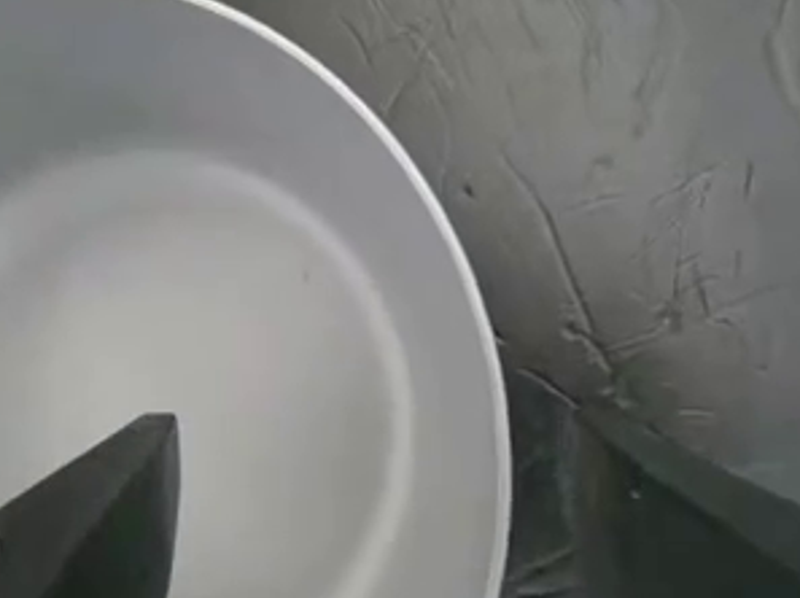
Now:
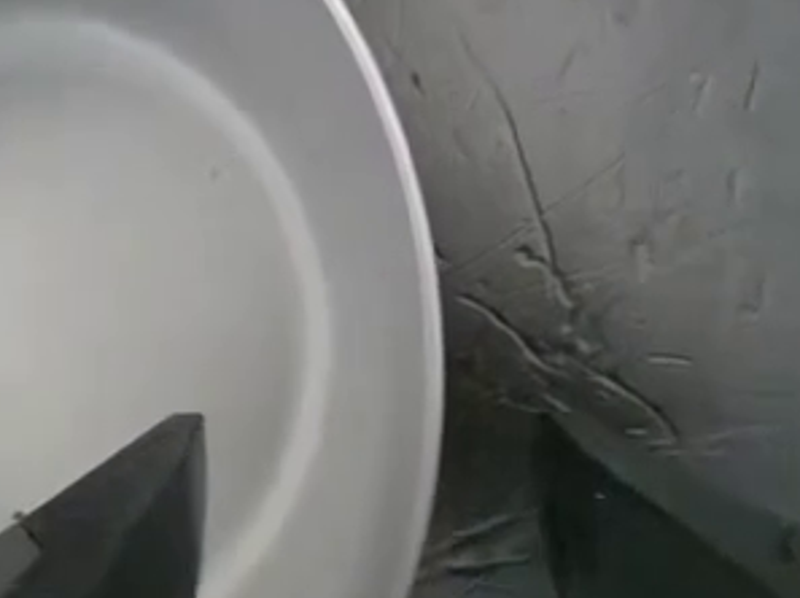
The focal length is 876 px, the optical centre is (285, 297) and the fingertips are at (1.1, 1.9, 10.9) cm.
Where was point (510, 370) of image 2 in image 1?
[565, 427]
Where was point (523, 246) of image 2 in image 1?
[568, 324]
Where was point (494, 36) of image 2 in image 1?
[531, 152]
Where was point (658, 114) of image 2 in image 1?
[673, 209]
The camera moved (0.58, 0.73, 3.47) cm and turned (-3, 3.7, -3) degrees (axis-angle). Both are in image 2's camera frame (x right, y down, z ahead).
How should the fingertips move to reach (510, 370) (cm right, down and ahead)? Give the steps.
In image 1: (565, 427)
Lens distortion: small
Corrected for the turn = (565, 427) rotated by (3, -3.7, 3) degrees = (496, 391)
Disparity in y = 391 - 370 = 21 px
Pixels from centre = 391 - 297 = 94 px
Depth = (focal length * move down - pixels from centre * move ahead) / disparity = (876 * 0.73 - 94 * 3.47) / 21 = (639.48 - 326.18) / 21 = 313.3 / 21 = 14.9 cm
Right of the camera = (x - centre x) * depth / focal length = (510 - 285) * 14.9 / 876 = 3.8 cm
Down from the camera = (y - centre y) * depth / focal length = (370 - 297) * 14.9 / 876 = 1.2 cm
Offset = (right, down, depth) - fingertips = (3.8, 1.2, 14.9) - (1.1, 1.9, 10.9) = (2.7, -0.7, 4.0) cm
Between the fingers? no
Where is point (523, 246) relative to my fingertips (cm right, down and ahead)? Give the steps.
In image 1: (568, 324)
Lens distortion: small
Corrected for the turn = (568, 324) rotated by (3, -3.7, 3) degrees = (506, 291)
Disparity in y = 291 - 246 = 45 px
Pixels from centre = 291 - 297 = -6 px
Depth = (focal length * move down - pixels from centre * move ahead) / disparity = (876 * 0.73 - (-6) * 3.47) / 45 = (639.48 - (-20.82)) / 45 = 660.3 / 45 = 14.7 cm
Right of the camera = (x - centre x) * depth / focal length = (523 - 285) * 14.7 / 876 = 4.0 cm
Down from the camera = (y - centre y) * depth / focal length = (246 - 297) * 14.7 / 876 = -0.9 cm
Offset = (right, down, depth) - fingertips = (4.0, -0.9, 14.7) - (1.1, 1.9, 10.9) = (2.9, -2.8, 3.8) cm
Between the fingers? no
